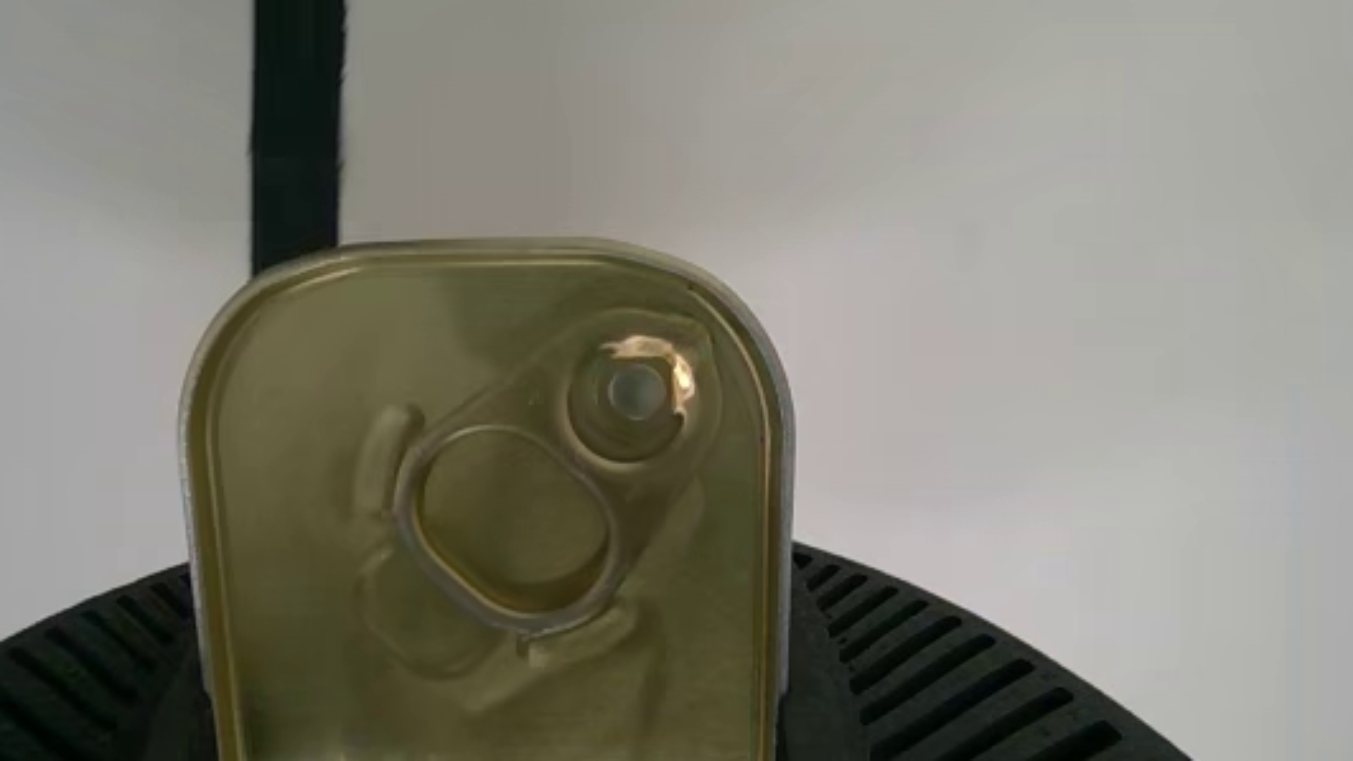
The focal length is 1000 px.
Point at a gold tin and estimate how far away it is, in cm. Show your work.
Pixel: (487, 469)
Edges: (209, 679), (782, 679)
Apparent span = 782 - 209 = 573 px
True span ≈ 5.2 cm
Distance from the camera = focal length · true span / apparent span = 1000 · 5.2 / 573 = 9.1 cm
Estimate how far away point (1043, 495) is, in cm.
22.5
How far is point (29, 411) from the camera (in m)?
0.215
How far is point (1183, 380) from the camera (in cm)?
22.3
